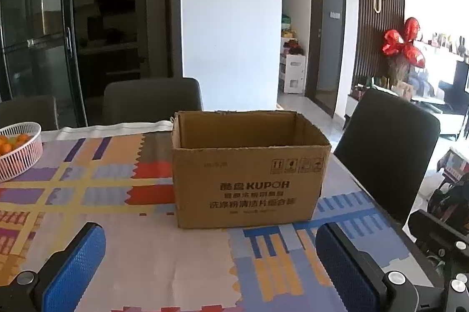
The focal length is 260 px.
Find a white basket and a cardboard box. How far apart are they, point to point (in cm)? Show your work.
White basket: pixel (4, 168), depth ≈ 49.0 cm
Cardboard box: pixel (254, 168), depth ≈ 34.6 cm
Difference in the image plane ≈ 58.0 cm
Depth difference = 49.0 - 34.6 = 14.4 cm
Total distance = √(difference in the image plane² + depth difference²) = √(58.0² + 14.4²) = 59.8 cm
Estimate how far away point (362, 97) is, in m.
0.84
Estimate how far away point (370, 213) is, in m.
0.41
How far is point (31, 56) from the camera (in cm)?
141.4
